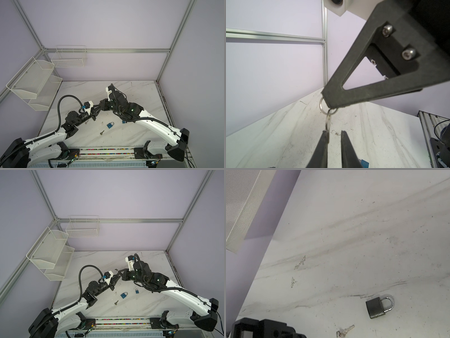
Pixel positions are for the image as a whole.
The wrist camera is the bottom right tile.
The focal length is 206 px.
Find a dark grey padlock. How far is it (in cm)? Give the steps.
Pixel: (378, 307)
Edges: (367, 310), (394, 301)
Size in the image = √((394 - 367)² + (310 - 301)²) = 28 px
True size ≈ 5.3 cm
Distance from the camera = focal length · true size / size in the image = 206 · 5.3 / 28 = 39.0 cm
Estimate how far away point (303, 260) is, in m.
0.568
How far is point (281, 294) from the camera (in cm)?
57.1
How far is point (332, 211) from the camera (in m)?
0.571
